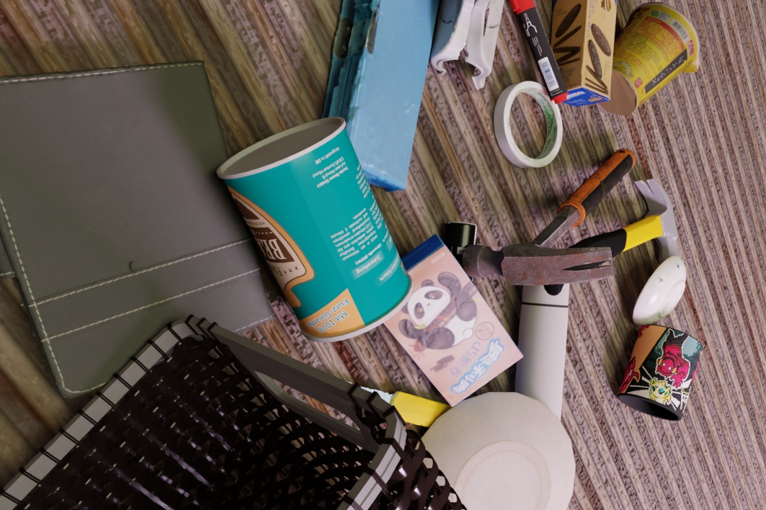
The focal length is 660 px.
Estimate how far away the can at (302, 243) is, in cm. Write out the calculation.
Edges: (275, 134), (359, 334)
Physical size across the view ~ 16.9 cm
Size in pixels = sqrt((359 - 275)**2 + (334 - 134)**2) = 217 px
Distance from the camera = focal length * physical size / size in pixels = 660 * 16.9 / 217 = 51.4 cm
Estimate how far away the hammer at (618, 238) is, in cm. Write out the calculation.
Edges: (544, 286), (675, 243)
Physical size across the view ~ 16.4 cm
Size in pixels = sqrt((675 - 544)**2 + (286 - 243)**2) = 138 px
Distance from the camera = focal length * physical size / size in pixels = 660 * 16.4 / 138 = 78.4 cm
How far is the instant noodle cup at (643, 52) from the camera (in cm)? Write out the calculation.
Edges: (641, 4), (641, 104)
Physical size across the view ~ 12.1 cm
Size in pixels = 104 - 4 = 100 px
Distance from the camera = focal length * physical size / size in pixels = 660 * 12.1 / 100 = 79.9 cm
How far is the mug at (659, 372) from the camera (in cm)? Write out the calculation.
Edges: (675, 328), (647, 413)
Physical size across the view ~ 11.7 cm
Size in pixels = sqrt((675 - 647)**2 + (413 - 328)**2) = 89 px
Distance from the camera = focal length * physical size / size in pixels = 660 * 11.7 / 89 = 86.8 cm
